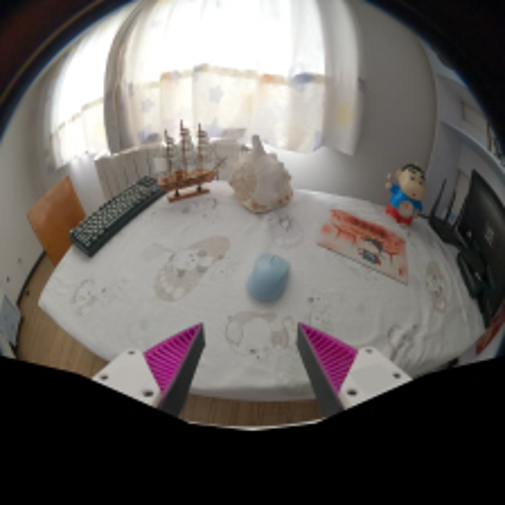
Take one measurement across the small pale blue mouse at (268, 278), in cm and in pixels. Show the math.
Physical size ~ 5.7 cm
Edges: (254, 272), (285, 285)
Size in the image = sqrt((285 - 254)**2 + (285 - 272)**2) = 34 px
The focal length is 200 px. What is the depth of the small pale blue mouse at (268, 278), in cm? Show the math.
Distance from the camera = focal length * physical size / size in the image = 200 * 5.7 / 34 = 33.5 cm
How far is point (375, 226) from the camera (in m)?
0.508
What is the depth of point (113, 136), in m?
0.572
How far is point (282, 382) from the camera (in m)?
0.227
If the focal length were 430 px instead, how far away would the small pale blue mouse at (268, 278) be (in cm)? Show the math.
Distance from the camera = focal length * physical size / size in the image = 430 * 5.7 / 34 = 72.1 cm
